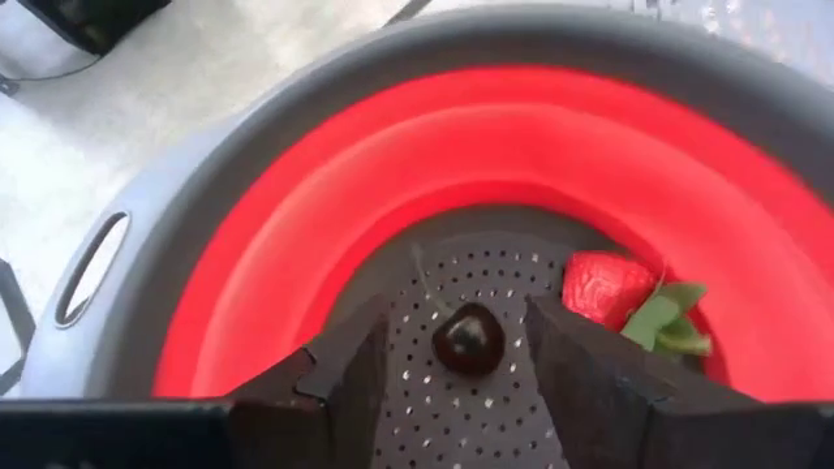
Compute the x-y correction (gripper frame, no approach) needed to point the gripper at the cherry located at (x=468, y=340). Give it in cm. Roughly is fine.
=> Right: 1 cm / down: 3 cm
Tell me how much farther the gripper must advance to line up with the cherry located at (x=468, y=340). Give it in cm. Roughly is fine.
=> 3 cm
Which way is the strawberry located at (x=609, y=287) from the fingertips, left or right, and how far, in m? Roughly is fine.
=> Right: 0.05 m
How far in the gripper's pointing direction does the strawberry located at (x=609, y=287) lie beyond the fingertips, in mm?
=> 24 mm
